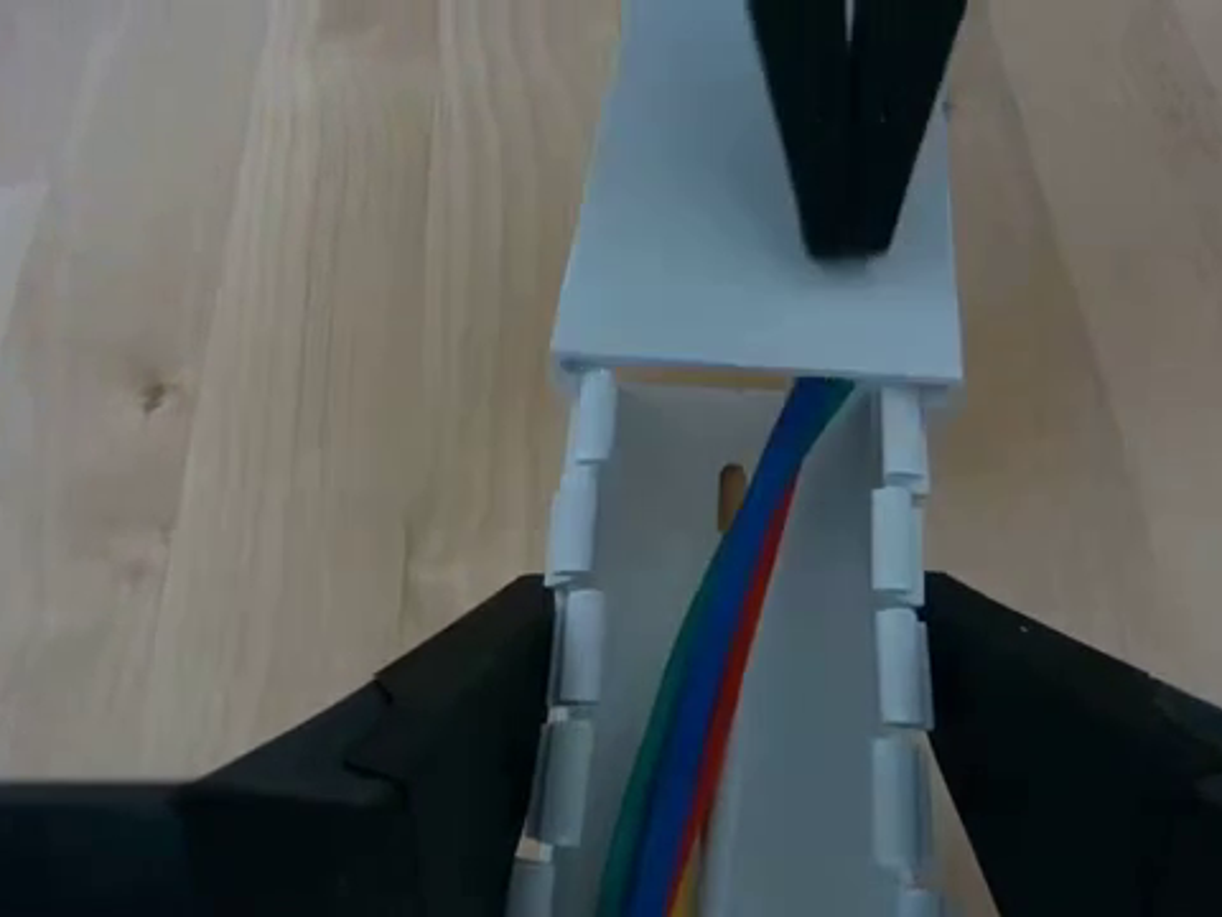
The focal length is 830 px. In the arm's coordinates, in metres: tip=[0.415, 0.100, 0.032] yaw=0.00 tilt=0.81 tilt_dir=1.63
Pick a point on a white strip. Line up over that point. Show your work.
White strip: at (586, 599)
Where the gripper would land: (743, 610)
Offset right in the picture ≈ -0.018 m
Offset up in the picture ≈ -0.004 m
Picture right, in the arm's axes = (cos(yaw), sin(yaw)) = (cos(0.00), sin(0.00)) = (1.000, 0.000)
Picture up, in the arm's axes = (-sin(yaw), cos(yaw)) = (0.000, 1.000)
Move = offset right × picture right + offset up × picture up = -0.018 × (1.000, 0.000) + (-0.004) × (0.000, 1.000) = (-0.018, -0.004) m
Target = tip + move = (0.415, 0.100) + (-0.018, -0.004) = (0.397, 0.096) m
Distance to move = √((-0.018)² + (-0.004)²) = 0.018 m
Lined up before moving (within 0.02 m)? 0.018 < 0.02, so yes
